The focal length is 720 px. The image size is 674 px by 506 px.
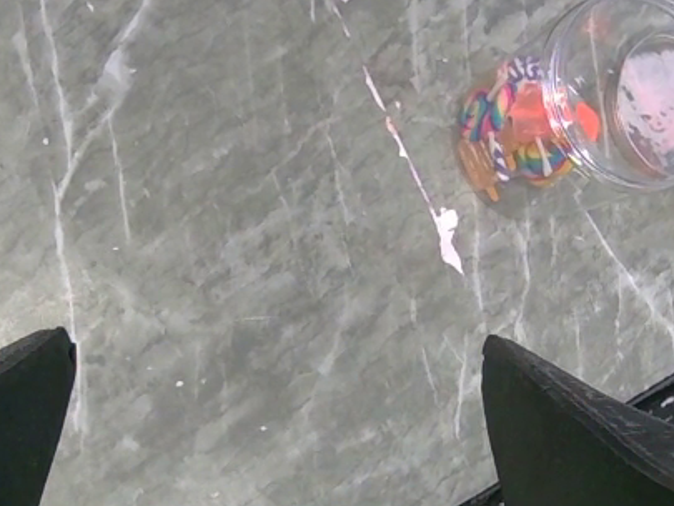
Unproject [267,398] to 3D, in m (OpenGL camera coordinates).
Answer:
(-0.033, -0.069, -0.337)

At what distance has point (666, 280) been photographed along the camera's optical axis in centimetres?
40.1

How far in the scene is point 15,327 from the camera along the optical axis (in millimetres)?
310

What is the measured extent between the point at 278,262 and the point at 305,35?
4.49 inches

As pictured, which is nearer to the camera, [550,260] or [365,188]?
[365,188]

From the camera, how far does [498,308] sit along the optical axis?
0.373m

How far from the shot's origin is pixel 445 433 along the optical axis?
14.14 inches

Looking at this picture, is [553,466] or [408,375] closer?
[553,466]

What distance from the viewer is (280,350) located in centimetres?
34.1

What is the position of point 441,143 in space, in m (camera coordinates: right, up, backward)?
(0.053, 0.056, -0.373)

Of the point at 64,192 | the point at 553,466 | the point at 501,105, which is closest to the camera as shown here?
the point at 553,466

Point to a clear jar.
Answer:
(664, 87)

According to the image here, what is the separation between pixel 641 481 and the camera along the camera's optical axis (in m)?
0.080

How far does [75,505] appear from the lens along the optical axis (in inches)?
12.21

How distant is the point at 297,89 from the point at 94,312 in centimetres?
14.4

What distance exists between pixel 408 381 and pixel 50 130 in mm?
207

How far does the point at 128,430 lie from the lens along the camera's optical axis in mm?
319

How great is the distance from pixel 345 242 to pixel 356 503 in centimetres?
12.6
